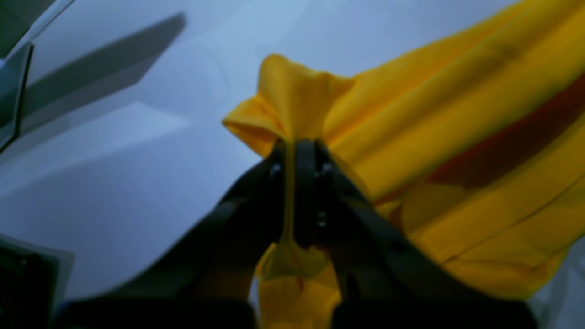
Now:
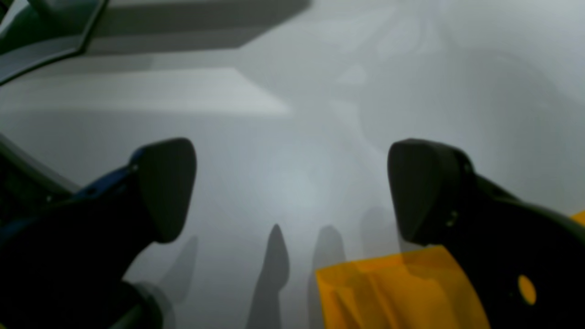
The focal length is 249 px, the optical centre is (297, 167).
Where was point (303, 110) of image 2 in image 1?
[208, 115]
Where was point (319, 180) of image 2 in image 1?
[232, 167]
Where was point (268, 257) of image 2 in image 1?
hidden
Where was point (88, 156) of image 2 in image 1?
[49, 214]
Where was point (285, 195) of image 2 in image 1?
[210, 189]
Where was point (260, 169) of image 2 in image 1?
[187, 175]
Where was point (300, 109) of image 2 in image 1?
[205, 115]
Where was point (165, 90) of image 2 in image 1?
[97, 138]
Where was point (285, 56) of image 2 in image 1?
[185, 75]
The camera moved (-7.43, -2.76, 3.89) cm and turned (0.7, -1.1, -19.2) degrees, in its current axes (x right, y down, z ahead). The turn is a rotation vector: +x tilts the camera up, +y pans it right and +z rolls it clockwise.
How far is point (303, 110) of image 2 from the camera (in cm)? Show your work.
In image 1: (208, 115)
Lens distortion: small
With the camera's turn undone = (208, 115) rotated by (-0.7, 1.1, 19.2) degrees = (235, 93)
Disparity in x = 235 - 303 = -68 px
Pixels from centre = 235 - 297 = -62 px
Depth = (focal length · move right - pixels from centre · move ahead) / disparity = (249 · (-7.43) - (-62) · 3.89) / (-68) = (-1850.07 - (-241.18)) / (-68) = -1608.89 / (-68) = 23.7 cm
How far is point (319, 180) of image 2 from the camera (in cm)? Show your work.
In image 1: (232, 167)
Lens distortion: small
With the camera's turn undone = (232, 167) rotated by (-0.7, 1.1, 19.2) degrees = (240, 150)
Disparity in x = 240 - 319 = -79 px
Pixels from centre = 240 - 297 = -57 px
Depth = (focal length · move right - pixels from centre · move ahead) / disparity = (249 · (-7.43) - (-57) · 3.89) / (-79) = (-1850.07 - (-221.73)) / (-79) = -1628.34 / (-79) = 20.6 cm
